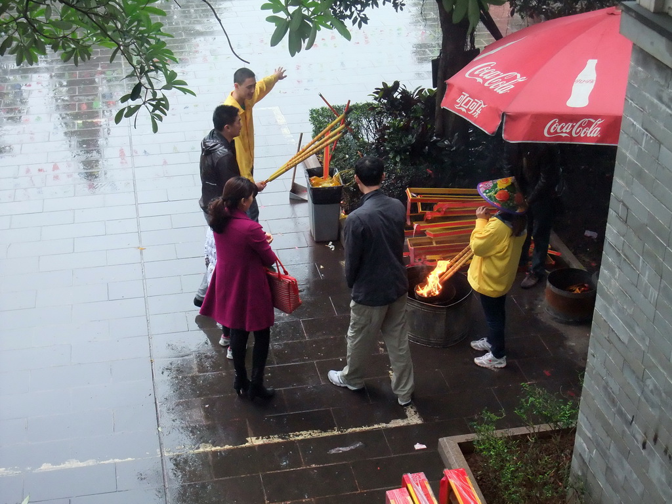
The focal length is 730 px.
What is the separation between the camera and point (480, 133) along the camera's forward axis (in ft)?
27.9

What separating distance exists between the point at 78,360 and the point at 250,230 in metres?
2.42

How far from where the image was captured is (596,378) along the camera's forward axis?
4012 millimetres

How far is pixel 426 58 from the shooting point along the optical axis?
13891 millimetres

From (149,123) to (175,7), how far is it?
6543mm

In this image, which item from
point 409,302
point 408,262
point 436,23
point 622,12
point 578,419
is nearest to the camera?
point 622,12

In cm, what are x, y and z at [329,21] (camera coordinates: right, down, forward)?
(-4, -134, 422)

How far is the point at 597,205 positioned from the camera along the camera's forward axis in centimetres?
863

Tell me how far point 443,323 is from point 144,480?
2.81m

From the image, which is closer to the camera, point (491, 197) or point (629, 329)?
point (629, 329)

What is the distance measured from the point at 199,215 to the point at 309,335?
9.10ft

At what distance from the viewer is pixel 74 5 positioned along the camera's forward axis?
14.3 ft

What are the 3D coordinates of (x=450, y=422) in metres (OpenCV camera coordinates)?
(0.92, 1.36, 5.81)

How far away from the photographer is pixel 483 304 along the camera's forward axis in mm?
6133

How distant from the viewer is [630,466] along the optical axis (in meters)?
3.70

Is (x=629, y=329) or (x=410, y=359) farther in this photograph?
(x=410, y=359)

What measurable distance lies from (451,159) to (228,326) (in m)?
3.72

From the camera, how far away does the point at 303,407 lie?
596 centimetres

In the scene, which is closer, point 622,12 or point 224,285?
point 622,12

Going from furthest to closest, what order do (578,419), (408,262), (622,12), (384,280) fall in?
1. (408,262)
2. (384,280)
3. (578,419)
4. (622,12)

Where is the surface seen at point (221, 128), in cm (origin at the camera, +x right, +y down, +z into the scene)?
(-102, -109, 646)

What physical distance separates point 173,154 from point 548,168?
5562 millimetres

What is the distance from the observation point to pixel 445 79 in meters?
8.35
